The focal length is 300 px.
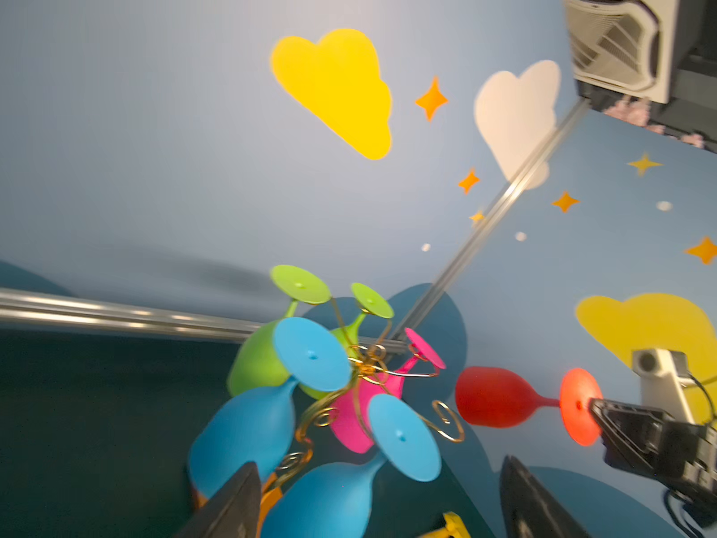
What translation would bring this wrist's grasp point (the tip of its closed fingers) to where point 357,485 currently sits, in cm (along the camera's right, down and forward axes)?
(-0.7, 12.1, 16.7)

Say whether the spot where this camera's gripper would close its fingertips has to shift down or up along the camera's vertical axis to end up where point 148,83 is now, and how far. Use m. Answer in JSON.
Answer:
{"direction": "up", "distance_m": 0.263}

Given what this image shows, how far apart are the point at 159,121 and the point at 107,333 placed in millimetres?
348

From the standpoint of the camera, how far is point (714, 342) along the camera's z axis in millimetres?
543

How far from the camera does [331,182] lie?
597 millimetres

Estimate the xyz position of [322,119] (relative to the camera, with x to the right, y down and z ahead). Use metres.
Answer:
(-0.056, -0.223, 0.524)

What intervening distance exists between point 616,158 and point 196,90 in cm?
89.8

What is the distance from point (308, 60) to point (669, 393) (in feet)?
1.996

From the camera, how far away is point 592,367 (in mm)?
667

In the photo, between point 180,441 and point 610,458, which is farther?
point 180,441

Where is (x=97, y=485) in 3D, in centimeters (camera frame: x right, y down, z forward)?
(-32.4, 25.1, 37.7)

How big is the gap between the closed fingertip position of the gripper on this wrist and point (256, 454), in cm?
22.4

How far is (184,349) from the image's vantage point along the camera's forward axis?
60.8 cm

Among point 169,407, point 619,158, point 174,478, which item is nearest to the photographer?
point 174,478

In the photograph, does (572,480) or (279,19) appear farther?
(572,480)

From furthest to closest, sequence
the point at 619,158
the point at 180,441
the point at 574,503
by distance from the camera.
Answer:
the point at 619,158 → the point at 574,503 → the point at 180,441

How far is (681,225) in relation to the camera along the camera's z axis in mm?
618

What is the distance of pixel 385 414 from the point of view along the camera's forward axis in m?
0.237

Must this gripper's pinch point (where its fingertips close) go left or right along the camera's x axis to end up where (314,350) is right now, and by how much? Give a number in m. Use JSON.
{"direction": "left", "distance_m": 0.043}

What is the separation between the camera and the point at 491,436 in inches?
30.97

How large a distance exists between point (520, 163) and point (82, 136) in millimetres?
914

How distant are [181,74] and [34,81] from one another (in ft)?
0.442

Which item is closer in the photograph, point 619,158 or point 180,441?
point 180,441

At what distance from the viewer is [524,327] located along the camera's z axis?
30.97 inches

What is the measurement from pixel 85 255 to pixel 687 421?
0.786 meters

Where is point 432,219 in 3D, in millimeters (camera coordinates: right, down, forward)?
(199, -115, 804)

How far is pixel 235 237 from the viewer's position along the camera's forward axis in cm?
56.4
